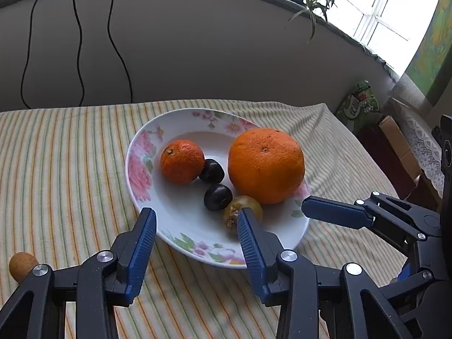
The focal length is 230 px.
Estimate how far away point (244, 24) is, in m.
0.41
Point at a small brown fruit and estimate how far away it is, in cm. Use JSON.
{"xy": [21, 264], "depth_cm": 10.3}
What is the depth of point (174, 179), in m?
0.19
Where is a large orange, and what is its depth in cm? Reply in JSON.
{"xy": [265, 160], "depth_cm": 17.9}
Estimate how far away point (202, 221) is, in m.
0.18
